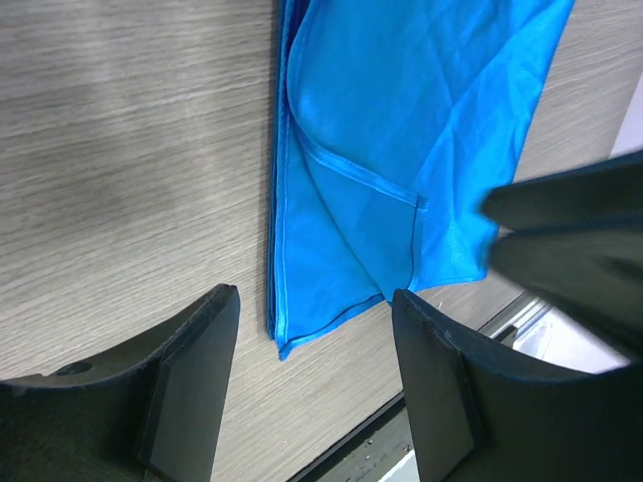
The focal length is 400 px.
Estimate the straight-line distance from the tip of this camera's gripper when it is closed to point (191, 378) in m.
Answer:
0.06

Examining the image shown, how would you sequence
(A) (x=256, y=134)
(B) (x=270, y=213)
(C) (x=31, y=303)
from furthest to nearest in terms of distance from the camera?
(B) (x=270, y=213) → (A) (x=256, y=134) → (C) (x=31, y=303)

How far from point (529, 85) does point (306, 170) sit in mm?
225

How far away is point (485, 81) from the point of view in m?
0.28

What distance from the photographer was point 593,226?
123 millimetres

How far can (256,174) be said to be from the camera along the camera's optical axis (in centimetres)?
19.6

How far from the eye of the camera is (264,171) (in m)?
0.20

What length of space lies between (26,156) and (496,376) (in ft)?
0.52

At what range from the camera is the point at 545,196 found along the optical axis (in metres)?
0.17

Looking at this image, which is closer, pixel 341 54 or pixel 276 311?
pixel 341 54

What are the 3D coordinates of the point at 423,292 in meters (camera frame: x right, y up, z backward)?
(0.092, -0.045, -0.361)

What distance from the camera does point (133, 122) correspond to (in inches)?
5.94

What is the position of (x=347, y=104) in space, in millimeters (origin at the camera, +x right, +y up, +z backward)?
(13, 74, -211)

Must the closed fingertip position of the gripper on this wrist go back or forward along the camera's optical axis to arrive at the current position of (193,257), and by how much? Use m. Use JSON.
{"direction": "forward", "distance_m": 0.044}

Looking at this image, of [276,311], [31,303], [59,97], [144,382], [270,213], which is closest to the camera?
[144,382]

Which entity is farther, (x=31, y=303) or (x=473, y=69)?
(x=473, y=69)

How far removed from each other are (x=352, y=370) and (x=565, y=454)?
30.0cm

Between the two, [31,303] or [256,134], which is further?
[256,134]

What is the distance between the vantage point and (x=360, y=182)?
24.1 cm

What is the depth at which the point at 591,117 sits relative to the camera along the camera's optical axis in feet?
1.43

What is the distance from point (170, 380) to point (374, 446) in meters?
0.42

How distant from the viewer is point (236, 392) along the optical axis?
256mm

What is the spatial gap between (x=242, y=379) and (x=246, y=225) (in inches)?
4.34

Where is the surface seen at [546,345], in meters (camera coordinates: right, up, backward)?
(0.441, -0.203, -0.771)

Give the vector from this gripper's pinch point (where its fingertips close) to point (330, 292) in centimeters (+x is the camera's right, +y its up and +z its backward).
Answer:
(0.8, -1.5, -12.0)

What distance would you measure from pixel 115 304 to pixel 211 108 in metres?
0.10

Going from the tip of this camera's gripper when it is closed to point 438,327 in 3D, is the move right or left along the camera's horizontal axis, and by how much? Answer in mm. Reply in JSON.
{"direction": "right", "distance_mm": 32}
